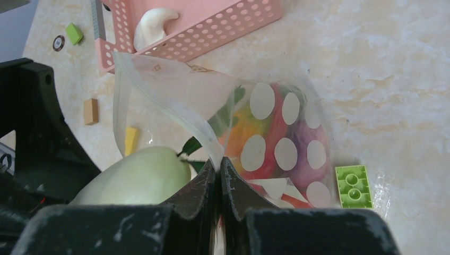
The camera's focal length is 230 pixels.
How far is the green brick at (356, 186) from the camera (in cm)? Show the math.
True size ≈ 3.2 cm
Endpoints: (338, 190), (368, 185)
Apparent size = sqrt((368 - 338)^2 + (190 - 185)^2) = 30 px
Distance = focal length * true size / apparent size = 230 * 3.2 / 30 = 24.5 cm
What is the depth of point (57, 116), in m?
0.167
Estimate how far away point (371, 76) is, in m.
0.282
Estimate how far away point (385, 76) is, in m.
0.276
